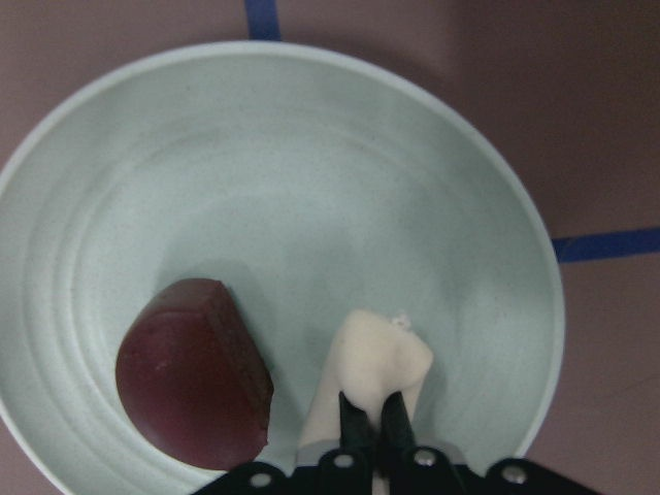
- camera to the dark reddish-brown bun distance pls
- 14.8 centimeters.
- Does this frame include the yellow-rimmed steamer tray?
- No.
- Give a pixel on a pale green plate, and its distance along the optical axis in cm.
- (310,144), 15.9 centimeters
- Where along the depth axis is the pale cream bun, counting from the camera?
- 16.5 centimeters.
